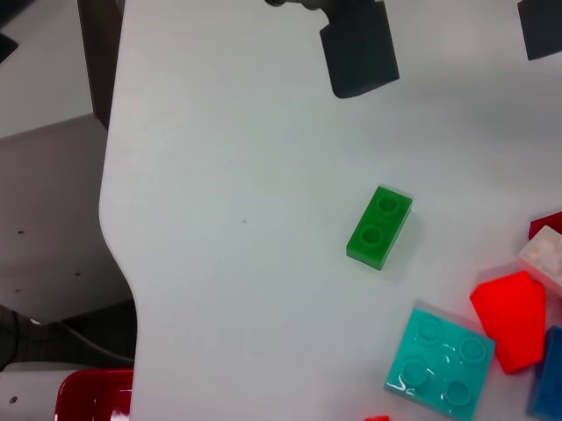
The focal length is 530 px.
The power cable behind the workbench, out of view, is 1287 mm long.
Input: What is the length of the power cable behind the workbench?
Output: 1287 mm
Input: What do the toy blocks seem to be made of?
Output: They seem to be made of plastic.
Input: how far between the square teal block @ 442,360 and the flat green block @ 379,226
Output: That's roughly 56 millimeters.
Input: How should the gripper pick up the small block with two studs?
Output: Close the jaws gently on its two long sides and lift it straight up.
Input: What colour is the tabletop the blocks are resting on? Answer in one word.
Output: White
